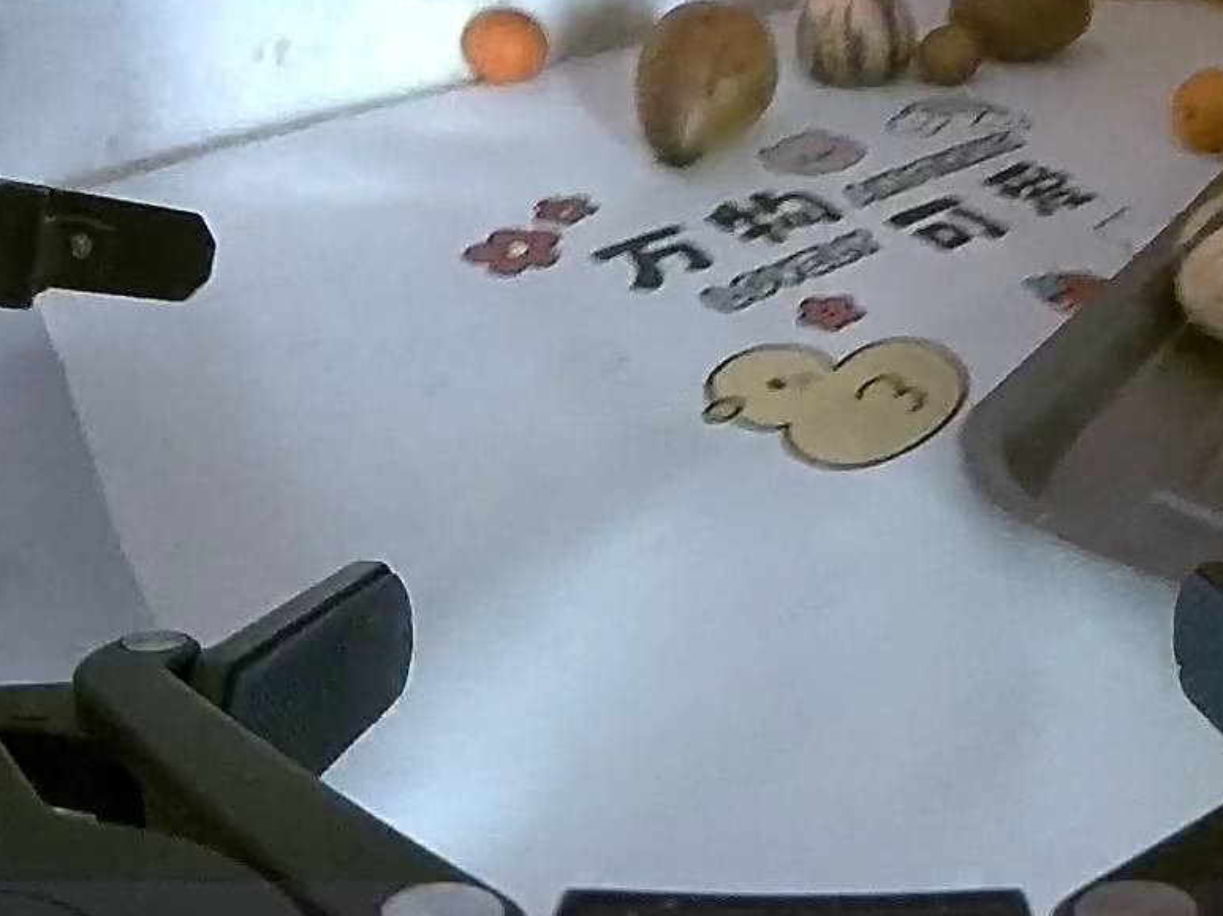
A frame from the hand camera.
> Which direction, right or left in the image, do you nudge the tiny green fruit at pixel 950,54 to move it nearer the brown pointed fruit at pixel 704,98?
left
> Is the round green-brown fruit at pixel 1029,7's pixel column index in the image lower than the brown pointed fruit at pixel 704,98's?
no
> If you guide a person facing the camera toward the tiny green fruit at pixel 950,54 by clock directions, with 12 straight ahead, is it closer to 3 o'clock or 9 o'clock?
9 o'clock
